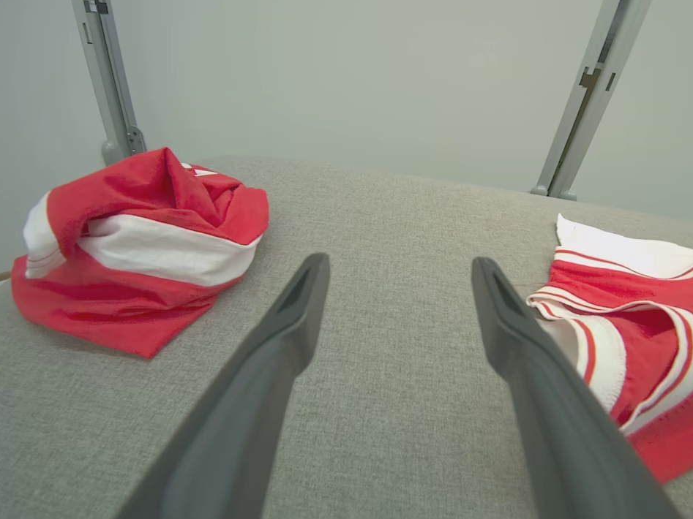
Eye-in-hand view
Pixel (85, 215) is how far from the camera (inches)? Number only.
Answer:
8.1
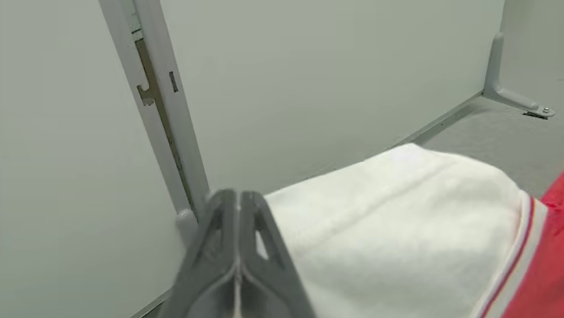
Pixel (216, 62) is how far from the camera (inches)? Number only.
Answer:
27.3
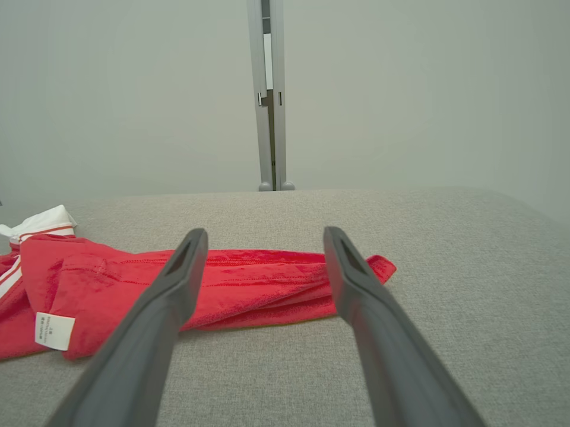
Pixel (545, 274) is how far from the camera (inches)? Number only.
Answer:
13.0
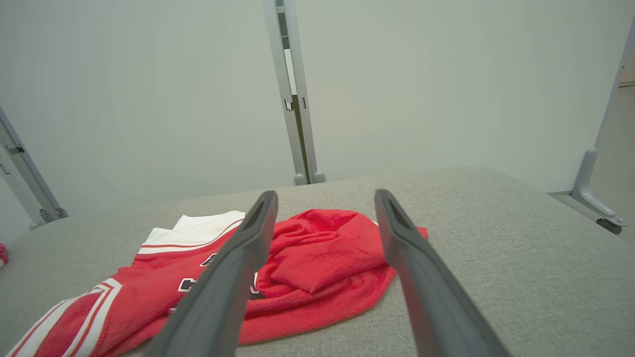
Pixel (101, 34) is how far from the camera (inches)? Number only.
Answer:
27.9
